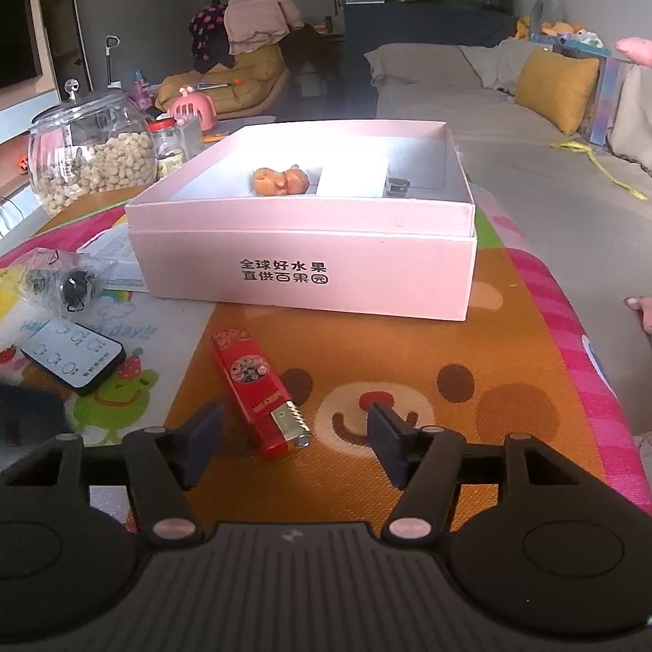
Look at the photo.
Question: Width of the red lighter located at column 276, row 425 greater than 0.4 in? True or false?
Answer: true

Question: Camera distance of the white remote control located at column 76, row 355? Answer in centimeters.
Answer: 22.2

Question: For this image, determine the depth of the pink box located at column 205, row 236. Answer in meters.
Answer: 0.220

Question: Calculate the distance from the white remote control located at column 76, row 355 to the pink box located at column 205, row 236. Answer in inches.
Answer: 4.3

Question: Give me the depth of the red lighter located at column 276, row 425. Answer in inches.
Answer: 6.3

